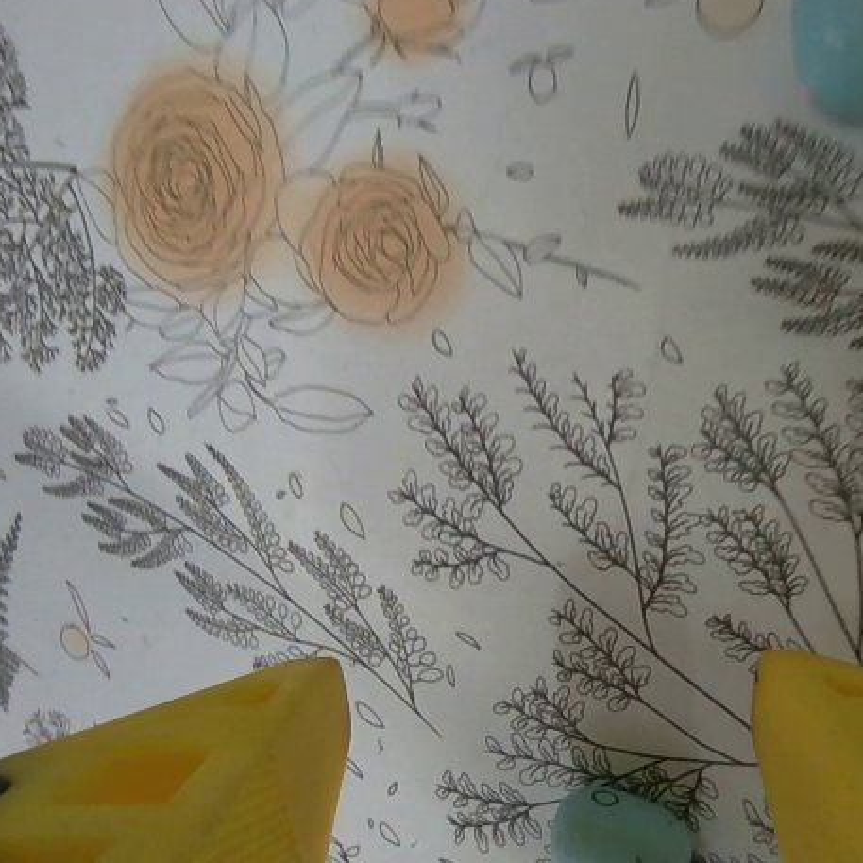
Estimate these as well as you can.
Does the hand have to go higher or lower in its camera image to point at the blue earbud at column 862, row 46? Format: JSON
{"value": "up"}
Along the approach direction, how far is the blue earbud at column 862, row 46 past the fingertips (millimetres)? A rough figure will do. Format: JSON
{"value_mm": 25}
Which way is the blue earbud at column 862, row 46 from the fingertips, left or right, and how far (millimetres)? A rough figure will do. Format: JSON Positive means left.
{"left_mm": -36}
